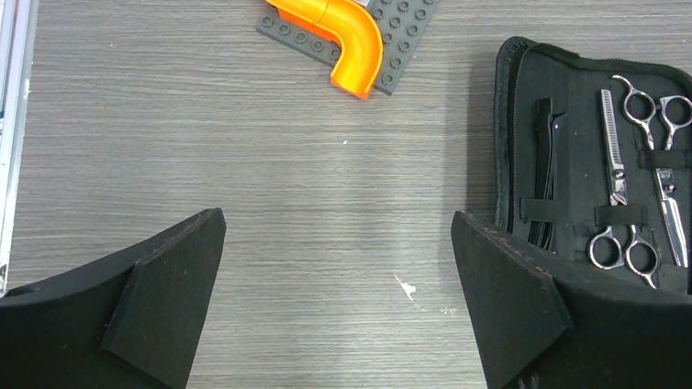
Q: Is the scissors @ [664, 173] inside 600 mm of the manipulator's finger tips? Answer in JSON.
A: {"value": true}
